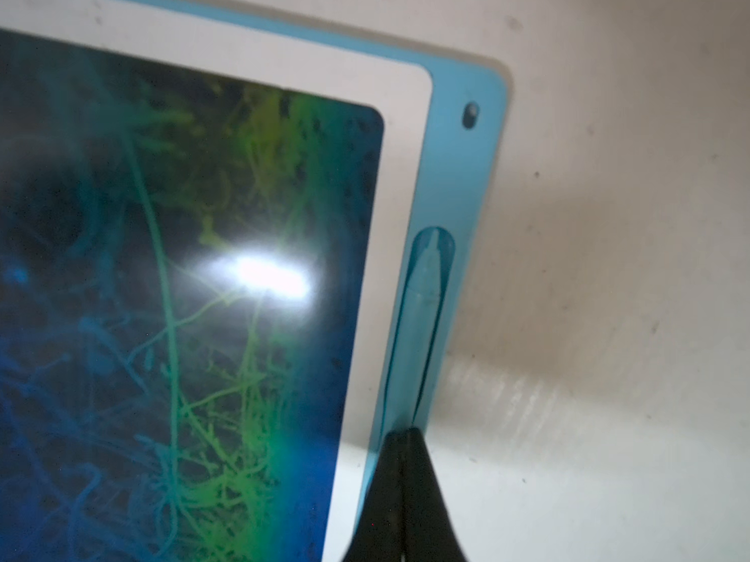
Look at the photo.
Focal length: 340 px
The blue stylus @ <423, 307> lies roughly 4 cm from the fingertips.
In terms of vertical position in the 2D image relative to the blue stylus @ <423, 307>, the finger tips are further down.
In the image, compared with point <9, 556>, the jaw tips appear higher.
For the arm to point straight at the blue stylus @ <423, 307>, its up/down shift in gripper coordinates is 4 cm up.
